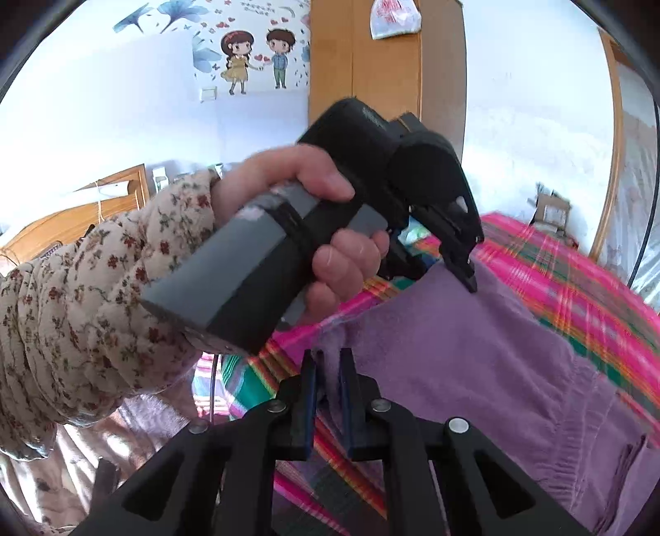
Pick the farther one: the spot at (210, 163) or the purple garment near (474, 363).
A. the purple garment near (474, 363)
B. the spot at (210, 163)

B.

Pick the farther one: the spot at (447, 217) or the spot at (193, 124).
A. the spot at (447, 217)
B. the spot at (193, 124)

B.

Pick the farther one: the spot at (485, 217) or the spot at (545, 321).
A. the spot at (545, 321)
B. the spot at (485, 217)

B.

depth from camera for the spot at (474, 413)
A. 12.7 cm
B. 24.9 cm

A.

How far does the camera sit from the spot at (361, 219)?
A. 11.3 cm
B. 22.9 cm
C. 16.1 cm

A.

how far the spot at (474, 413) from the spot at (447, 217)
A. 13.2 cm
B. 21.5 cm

A.

